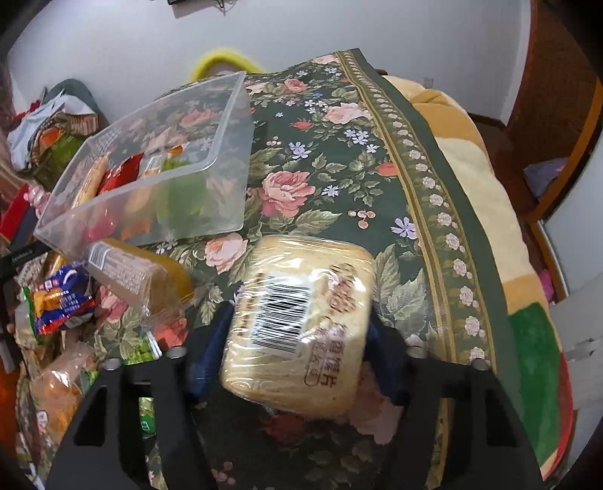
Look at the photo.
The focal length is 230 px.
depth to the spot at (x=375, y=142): 193 millimetres
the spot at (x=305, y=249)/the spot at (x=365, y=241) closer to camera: the spot at (x=305, y=249)
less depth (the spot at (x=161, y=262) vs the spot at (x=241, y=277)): the spot at (x=161, y=262)
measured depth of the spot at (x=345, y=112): 235 millimetres
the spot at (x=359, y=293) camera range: 92 millimetres
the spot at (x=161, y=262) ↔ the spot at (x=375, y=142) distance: 201 millimetres
